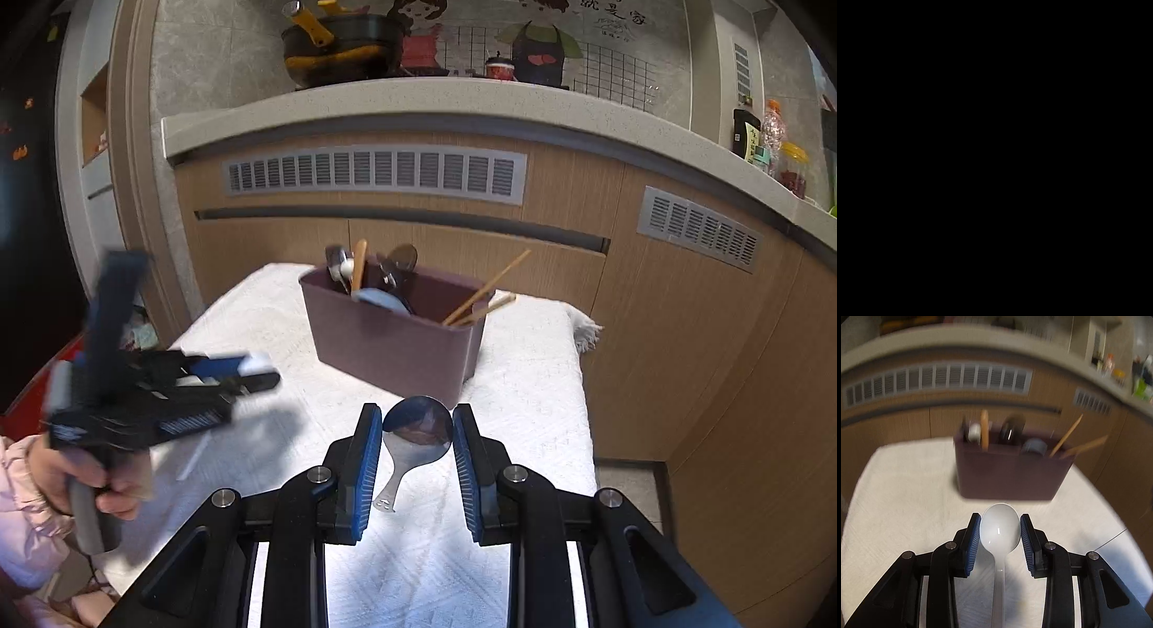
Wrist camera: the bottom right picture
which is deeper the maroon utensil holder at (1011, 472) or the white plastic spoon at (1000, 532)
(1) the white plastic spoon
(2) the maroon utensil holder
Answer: (2)
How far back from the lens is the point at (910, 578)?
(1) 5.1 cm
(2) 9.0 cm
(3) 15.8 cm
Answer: (1)
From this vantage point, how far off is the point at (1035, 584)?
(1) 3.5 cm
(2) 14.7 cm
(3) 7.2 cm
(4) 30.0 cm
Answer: (2)
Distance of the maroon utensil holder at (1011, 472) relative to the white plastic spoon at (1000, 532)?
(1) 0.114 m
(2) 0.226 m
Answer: (1)
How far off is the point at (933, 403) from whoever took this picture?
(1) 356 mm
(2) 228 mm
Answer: (1)
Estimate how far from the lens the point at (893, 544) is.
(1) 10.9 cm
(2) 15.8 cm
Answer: (2)
